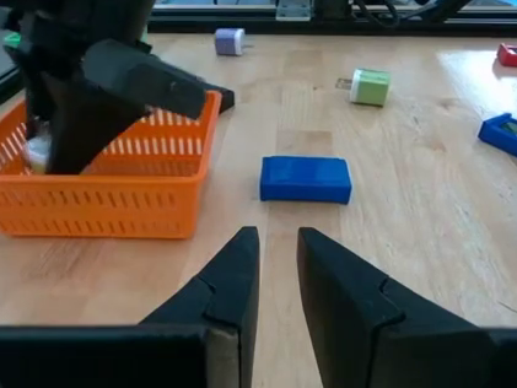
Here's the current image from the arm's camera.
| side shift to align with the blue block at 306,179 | right by 3.6 cm |
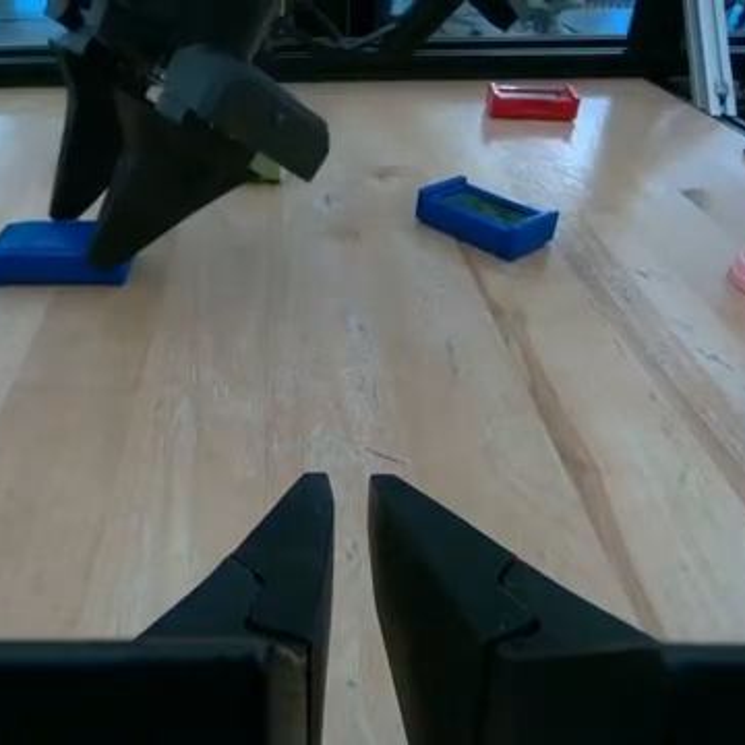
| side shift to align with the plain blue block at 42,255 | left by 11.7 cm |
